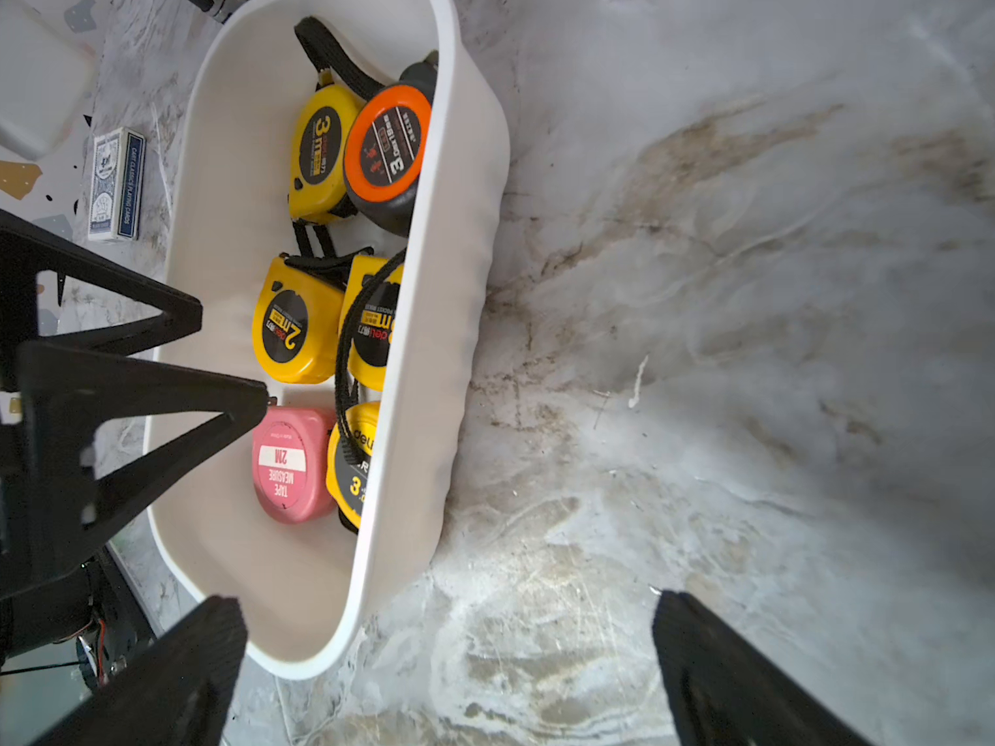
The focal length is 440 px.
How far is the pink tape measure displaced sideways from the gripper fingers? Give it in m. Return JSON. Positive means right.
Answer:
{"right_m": -0.083}
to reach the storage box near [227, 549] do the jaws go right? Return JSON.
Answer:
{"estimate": false}
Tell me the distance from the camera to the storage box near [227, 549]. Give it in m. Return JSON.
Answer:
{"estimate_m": 0.215}
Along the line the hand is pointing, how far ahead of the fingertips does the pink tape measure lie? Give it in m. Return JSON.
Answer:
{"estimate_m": 0.126}
